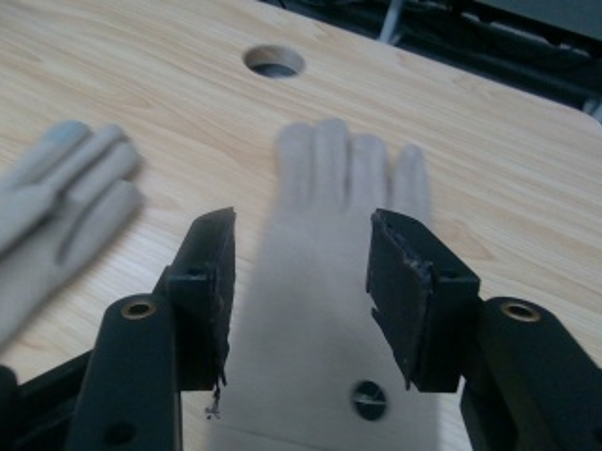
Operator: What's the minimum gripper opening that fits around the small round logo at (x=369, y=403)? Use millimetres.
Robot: Around 13 millimetres across.
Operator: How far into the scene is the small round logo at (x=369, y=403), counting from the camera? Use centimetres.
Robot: Roughly 15.6 centimetres.
